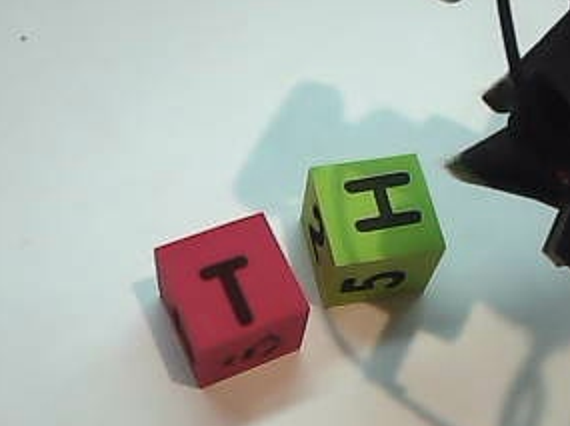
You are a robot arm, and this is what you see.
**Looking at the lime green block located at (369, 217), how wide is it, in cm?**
~6.2 cm

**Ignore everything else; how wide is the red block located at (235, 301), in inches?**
~2.1 in

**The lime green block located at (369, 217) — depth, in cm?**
~40.0 cm

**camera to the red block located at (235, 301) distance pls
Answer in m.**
~0.376 m

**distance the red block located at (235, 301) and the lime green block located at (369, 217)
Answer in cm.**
~7.1 cm

